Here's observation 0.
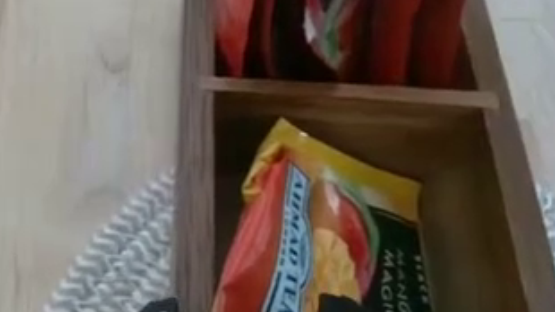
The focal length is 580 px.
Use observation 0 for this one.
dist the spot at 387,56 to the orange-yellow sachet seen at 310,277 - 5.2cm
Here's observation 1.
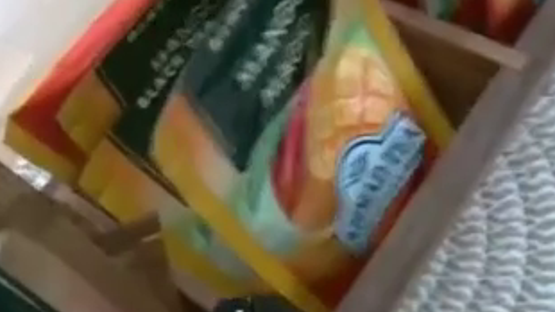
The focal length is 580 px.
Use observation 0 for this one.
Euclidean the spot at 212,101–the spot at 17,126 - 8.5cm
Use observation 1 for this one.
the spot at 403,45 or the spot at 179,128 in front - The spot at 179,128
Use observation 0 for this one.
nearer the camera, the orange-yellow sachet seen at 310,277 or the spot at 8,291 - The orange-yellow sachet seen at 310,277
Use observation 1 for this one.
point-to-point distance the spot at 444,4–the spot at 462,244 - 6.4cm
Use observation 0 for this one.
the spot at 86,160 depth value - 17.2cm
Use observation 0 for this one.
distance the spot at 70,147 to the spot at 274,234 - 8.8cm
